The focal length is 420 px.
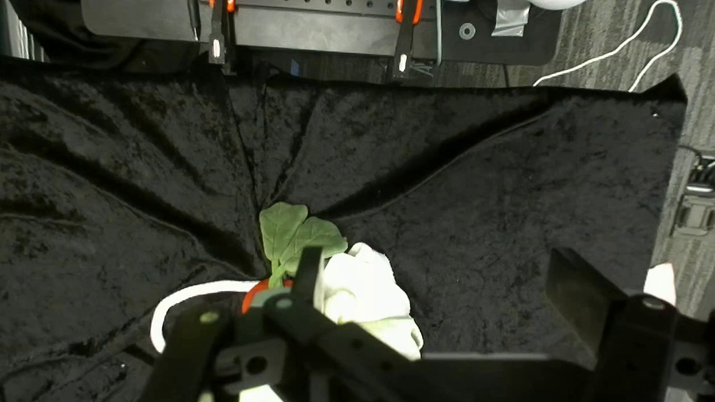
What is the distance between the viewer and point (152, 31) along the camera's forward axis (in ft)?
1.781

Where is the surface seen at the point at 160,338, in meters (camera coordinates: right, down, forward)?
(-0.276, 0.193, 0.586)

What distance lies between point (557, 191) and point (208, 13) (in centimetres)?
49.5

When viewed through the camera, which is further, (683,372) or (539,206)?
(539,206)

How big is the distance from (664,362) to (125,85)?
57.3 cm

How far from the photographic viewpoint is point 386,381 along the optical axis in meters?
0.079

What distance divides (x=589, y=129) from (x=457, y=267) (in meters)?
0.234

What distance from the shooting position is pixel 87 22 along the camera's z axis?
1.766 ft

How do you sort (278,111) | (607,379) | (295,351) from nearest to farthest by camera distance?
(607,379) < (295,351) < (278,111)

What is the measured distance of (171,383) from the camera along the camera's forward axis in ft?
0.276

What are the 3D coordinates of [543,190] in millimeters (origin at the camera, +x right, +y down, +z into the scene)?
(234, -13, 530)

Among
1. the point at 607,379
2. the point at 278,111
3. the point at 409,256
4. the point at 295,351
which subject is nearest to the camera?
the point at 607,379

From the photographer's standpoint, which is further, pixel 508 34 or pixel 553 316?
pixel 553 316

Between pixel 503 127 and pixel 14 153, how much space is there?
0.613m

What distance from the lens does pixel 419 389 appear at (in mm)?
75

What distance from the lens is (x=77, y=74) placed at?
50.9cm

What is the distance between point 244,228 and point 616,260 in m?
0.489

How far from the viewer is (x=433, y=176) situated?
528 millimetres

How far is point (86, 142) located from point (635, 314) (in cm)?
59.7

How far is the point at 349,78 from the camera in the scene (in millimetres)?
568

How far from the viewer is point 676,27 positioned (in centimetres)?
125.1

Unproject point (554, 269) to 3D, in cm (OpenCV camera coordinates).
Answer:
(7.3, 2.5, 15.5)
